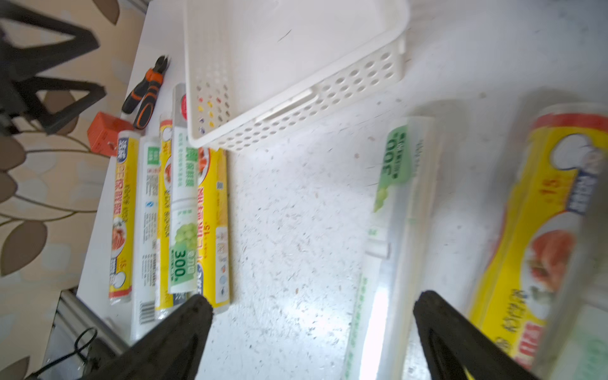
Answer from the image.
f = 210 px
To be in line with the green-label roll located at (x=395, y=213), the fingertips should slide 74 millimeters to the right.
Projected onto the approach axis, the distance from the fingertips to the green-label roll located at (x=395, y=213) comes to 90 millimeters.
